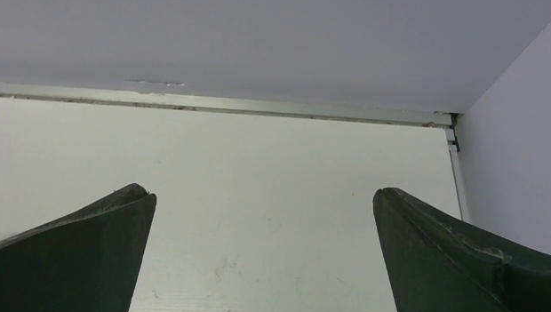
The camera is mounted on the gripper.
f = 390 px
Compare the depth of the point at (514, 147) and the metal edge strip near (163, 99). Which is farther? The metal edge strip near (163, 99).
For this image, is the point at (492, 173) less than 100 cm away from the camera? Yes.
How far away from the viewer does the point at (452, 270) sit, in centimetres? Approximately 8.8 cm.
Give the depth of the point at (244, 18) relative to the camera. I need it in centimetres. Approximately 47.2 cm.
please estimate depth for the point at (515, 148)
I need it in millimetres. Approximately 518 mm.
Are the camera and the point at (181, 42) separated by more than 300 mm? Yes.
